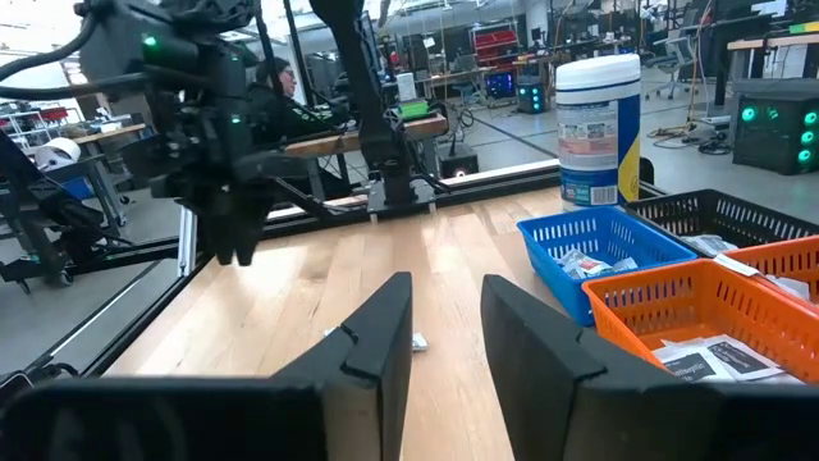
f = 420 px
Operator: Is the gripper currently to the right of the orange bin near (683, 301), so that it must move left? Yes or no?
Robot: no
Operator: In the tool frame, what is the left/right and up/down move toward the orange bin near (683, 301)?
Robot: Shift 231 mm to the right and 129 mm down.
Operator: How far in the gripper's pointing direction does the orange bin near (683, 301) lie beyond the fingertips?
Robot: It's 223 mm.
